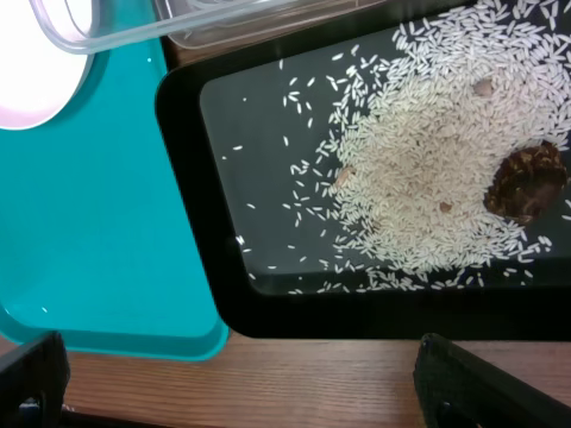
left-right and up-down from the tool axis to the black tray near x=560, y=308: right: 7.4 inches, then down: 2.9 inches
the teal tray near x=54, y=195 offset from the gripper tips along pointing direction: 9.7 inches
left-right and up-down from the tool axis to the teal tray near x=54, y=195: left: 6.6 inches, then down: 2.3 inches
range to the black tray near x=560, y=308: 8.8 inches
